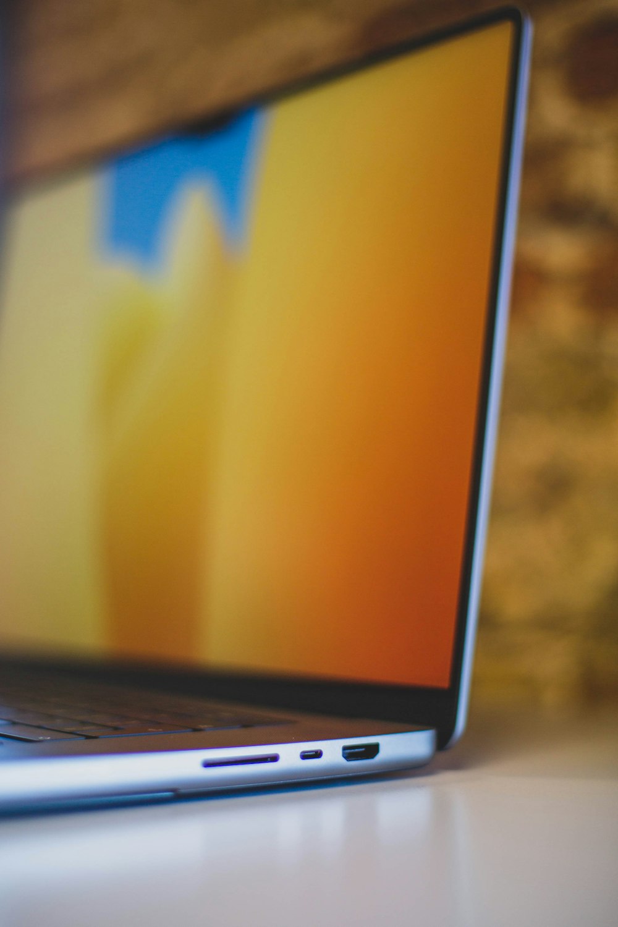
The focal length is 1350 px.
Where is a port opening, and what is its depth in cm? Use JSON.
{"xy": [240, 760], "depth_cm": 37.5}
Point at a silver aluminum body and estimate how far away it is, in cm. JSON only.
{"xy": [495, 372], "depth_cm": 44.1}
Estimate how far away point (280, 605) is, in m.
0.50
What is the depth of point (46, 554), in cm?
65.0
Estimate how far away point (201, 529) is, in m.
0.55
